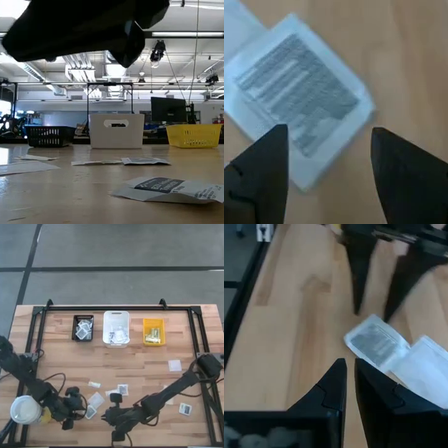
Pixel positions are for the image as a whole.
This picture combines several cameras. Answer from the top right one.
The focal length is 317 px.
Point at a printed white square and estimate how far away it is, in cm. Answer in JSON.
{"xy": [297, 96], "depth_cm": 12.8}
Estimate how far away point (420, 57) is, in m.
0.151
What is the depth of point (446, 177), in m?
0.070
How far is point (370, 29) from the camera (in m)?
0.150
